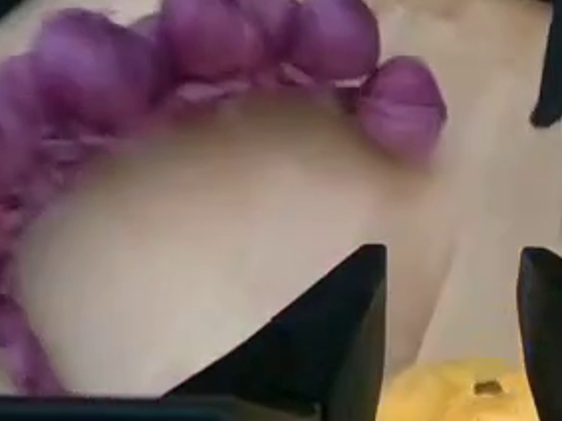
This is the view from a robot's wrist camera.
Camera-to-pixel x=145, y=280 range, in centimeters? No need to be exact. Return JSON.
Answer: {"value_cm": 30}
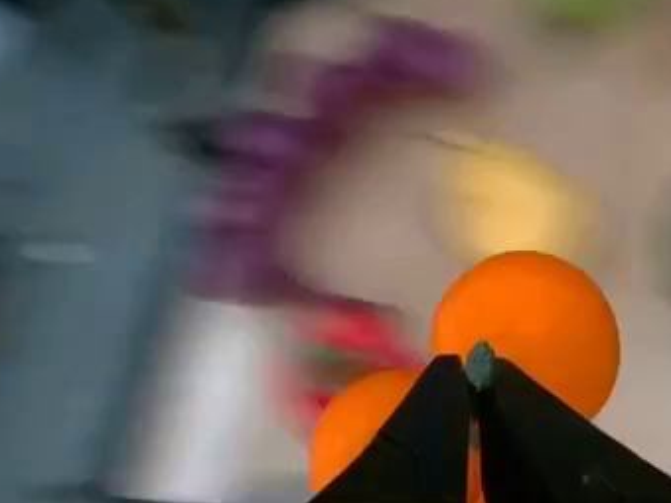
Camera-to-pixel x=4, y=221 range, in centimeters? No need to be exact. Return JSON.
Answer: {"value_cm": 289}
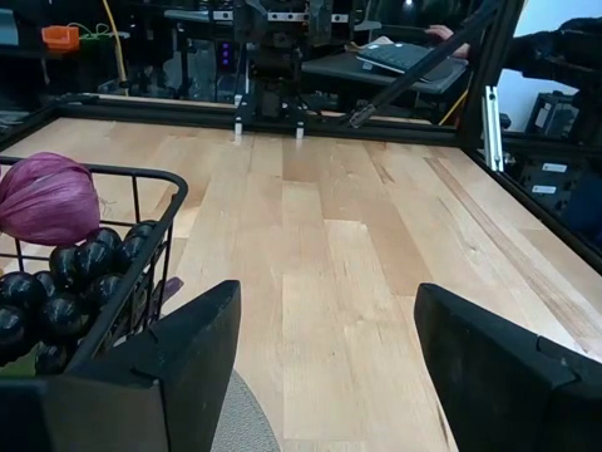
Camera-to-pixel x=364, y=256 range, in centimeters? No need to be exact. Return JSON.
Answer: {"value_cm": 41}
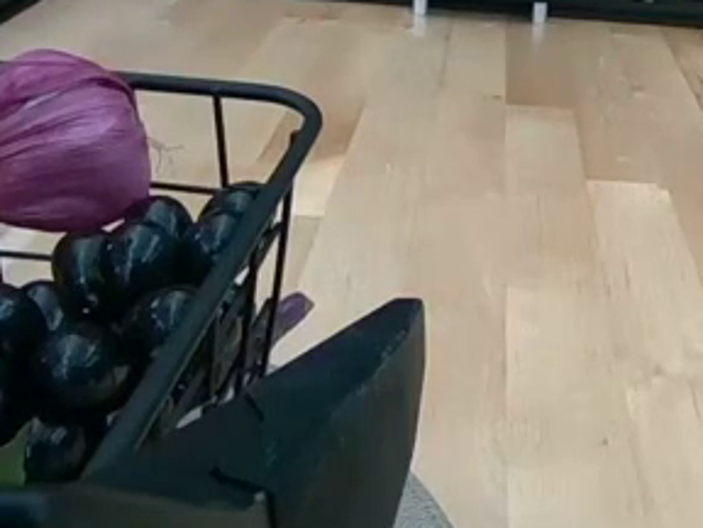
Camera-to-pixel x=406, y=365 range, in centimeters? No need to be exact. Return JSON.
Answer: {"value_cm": 9}
